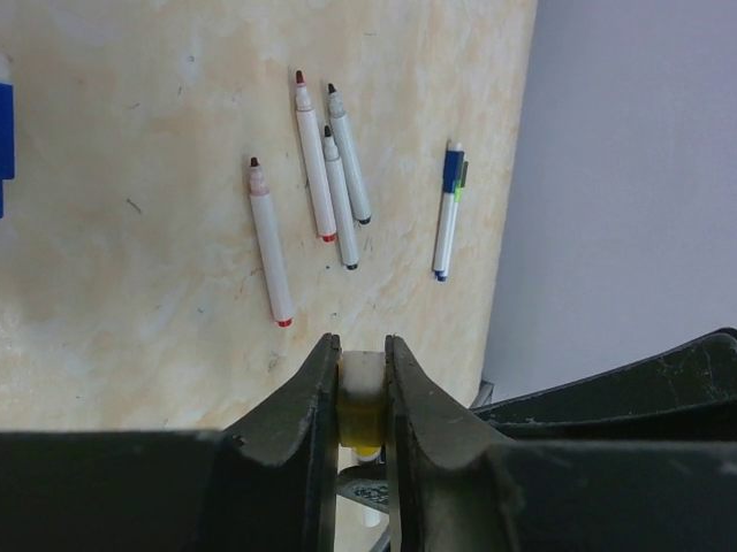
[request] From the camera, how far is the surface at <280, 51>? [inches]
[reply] 8.4in.
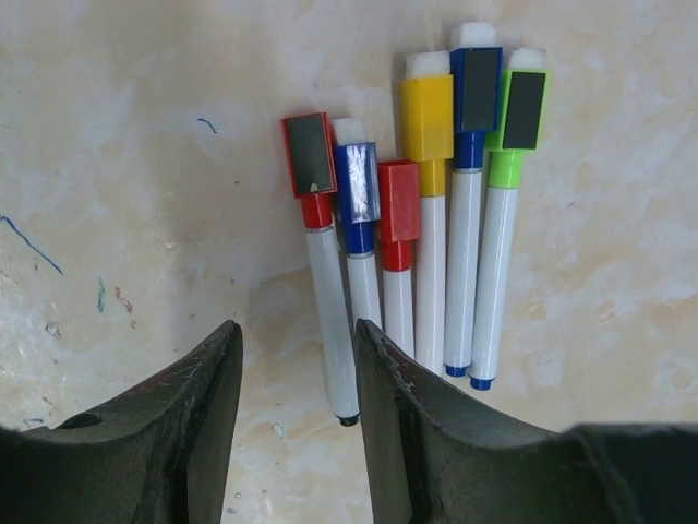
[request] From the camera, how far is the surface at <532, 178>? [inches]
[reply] 6.5in.
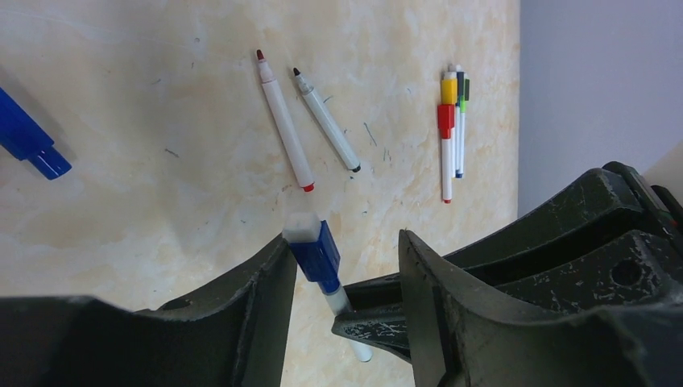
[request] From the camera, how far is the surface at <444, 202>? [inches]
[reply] 15.3in.
